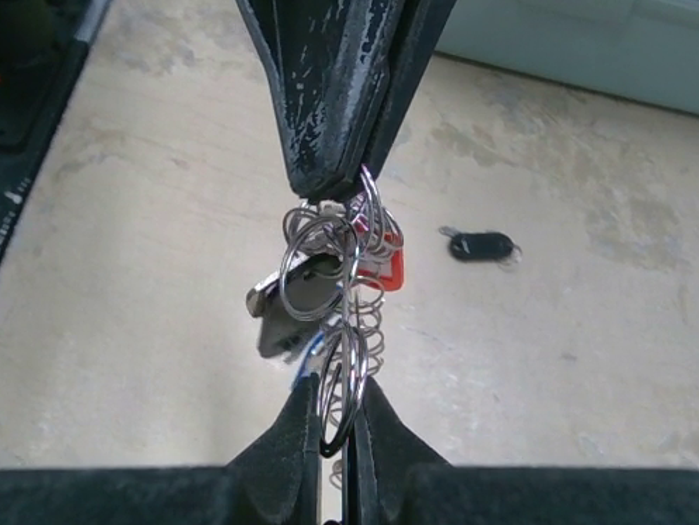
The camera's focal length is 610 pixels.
Compute the depth of the keys at (300, 299) in camera coordinates. Measure in inches.
Around 6.0 inches

what is distance of the point at (99, 156) to the camera
Measure in inches.
Around 17.4 inches

Determine the additional camera distance of the point at (103, 7) over the point at (523, 245). Measure in inches.
Around 3.0 inches

Where along the depth axis is the point at (265, 186), counting from the camera in inches?
Around 17.6 inches

depth of the point at (678, 3)
Measure in inches.
Around 18.6 inches

